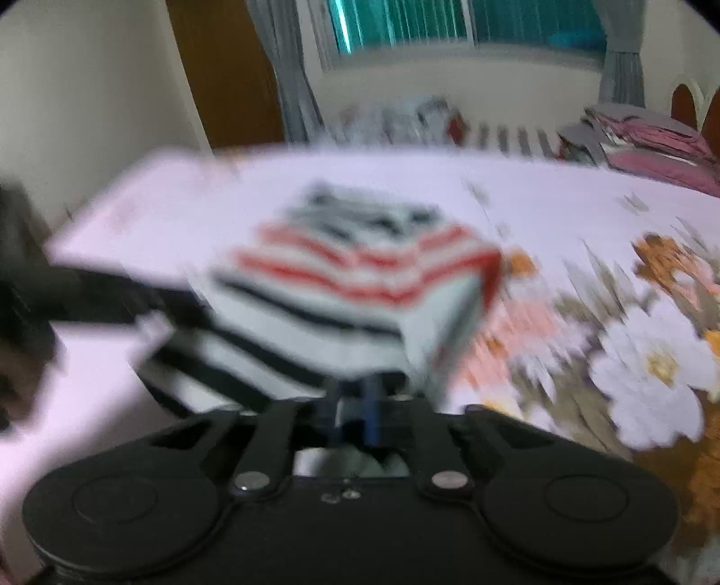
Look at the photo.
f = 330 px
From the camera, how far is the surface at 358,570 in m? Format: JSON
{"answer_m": 0.04}
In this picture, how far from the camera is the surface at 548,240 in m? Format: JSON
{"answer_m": 0.31}
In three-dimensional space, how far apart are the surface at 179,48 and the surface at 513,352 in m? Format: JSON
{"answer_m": 3.00}
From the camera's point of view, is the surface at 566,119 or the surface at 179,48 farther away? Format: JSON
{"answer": "surface at 179,48"}
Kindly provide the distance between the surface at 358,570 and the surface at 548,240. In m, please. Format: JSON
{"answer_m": 0.36}
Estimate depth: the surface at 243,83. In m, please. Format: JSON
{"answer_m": 1.88}
